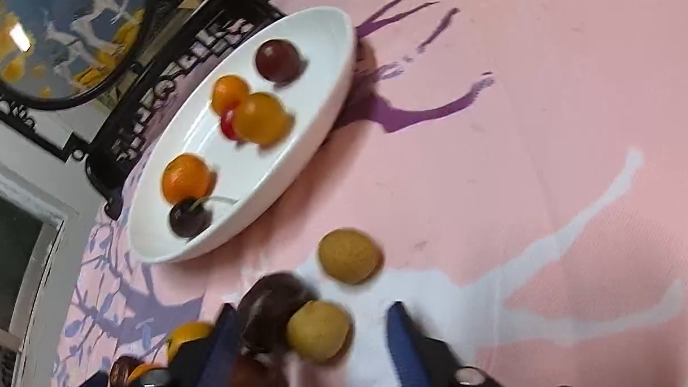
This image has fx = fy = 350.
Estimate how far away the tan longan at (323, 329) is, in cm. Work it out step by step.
Real size ~ 2.7 cm
Edge pixels: (297, 355), (345, 308)
Apparent size = sqrt((345 - 297)**2 + (355 - 308)**2) = 67 px
Depth = focal length * real size / apparent size = 350 * 2.7 / 67 = 14.1 cm
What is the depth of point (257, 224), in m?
0.217
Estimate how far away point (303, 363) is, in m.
0.149
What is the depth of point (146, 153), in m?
0.492
